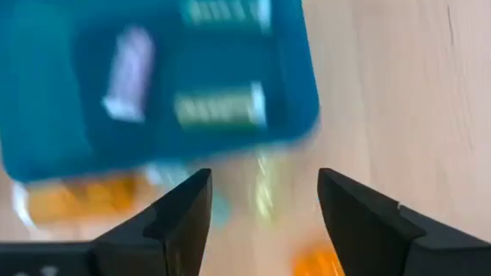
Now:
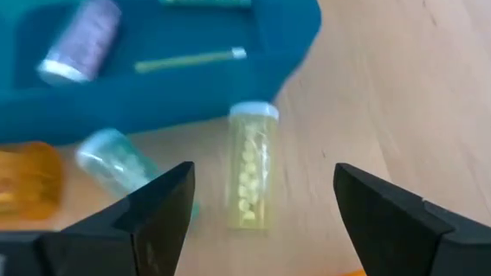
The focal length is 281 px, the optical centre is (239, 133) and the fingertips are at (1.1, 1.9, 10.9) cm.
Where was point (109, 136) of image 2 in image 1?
[164, 162]
